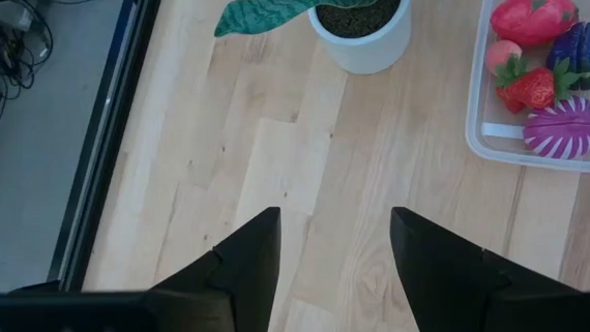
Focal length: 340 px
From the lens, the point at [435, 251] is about 7.5 cm away.
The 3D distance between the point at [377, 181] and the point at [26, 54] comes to 235.1 cm.
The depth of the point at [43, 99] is 187.6 cm.
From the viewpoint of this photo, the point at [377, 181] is 35.4 cm away.
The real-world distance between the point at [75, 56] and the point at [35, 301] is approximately 221.7 cm.
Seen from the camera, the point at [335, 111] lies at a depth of 37.8 cm.
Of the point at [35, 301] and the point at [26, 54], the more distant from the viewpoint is the point at [26, 54].
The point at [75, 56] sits 183.1 cm from the camera.
